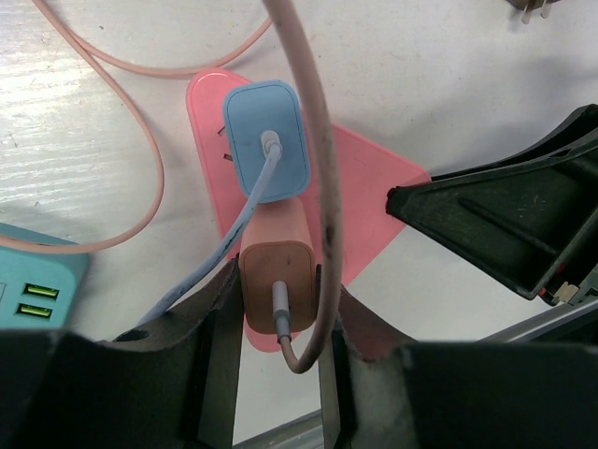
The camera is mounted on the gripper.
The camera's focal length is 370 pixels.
Query: Say the depth of the surface at (513, 152). In inches, please. Tell me briefly.
Result: Maybe 11.1 in.
Query: Say the depth of the surface at (181, 261). In inches, please. Tell me briefly.
Result: Maybe 8.2 in.
Query: Say the depth of the surface at (519, 210). In inches, please. Tell me briefly.
Result: Maybe 6.8 in.
